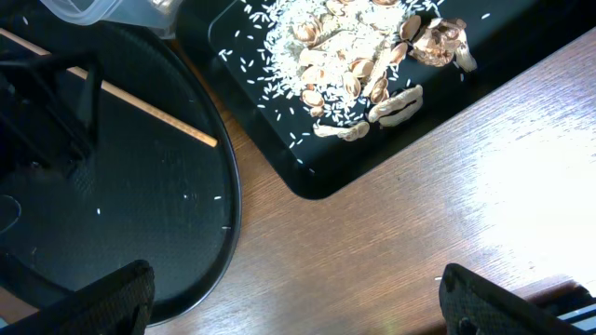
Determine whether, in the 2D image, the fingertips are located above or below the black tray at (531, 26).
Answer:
Below
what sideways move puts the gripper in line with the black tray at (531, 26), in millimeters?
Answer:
Right: 180 mm
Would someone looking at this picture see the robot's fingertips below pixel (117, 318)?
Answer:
No
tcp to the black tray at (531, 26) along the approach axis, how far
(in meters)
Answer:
0.184 m
